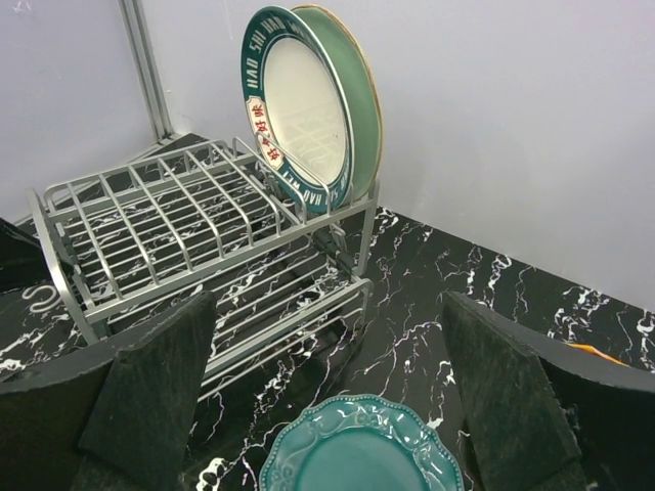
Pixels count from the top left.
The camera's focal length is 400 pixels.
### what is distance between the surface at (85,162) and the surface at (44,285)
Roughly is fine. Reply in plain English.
I'd say 0.35 meters.

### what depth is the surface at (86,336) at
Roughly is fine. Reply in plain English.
Roughly 0.31 meters.

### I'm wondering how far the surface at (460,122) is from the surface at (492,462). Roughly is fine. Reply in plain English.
Approximately 0.56 meters.

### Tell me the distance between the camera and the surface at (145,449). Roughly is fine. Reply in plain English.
I'd estimate 0.09 meters.

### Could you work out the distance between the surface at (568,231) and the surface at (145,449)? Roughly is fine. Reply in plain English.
approx 0.65 meters

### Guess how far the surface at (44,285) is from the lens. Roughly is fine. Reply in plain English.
Maybe 0.58 meters.

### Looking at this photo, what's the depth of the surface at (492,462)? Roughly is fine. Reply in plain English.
0.10 meters.

